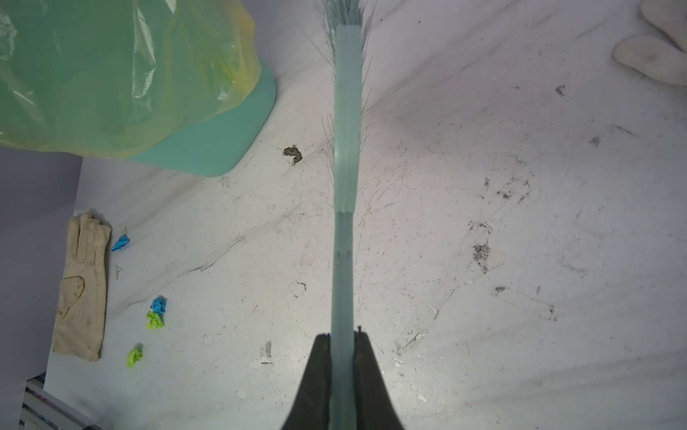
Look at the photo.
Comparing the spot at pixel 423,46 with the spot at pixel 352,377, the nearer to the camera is the spot at pixel 352,377.
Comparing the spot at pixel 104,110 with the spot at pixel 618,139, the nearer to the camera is the spot at pixel 104,110.
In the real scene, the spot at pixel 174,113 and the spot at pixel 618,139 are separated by 0.410 meters, point to point.
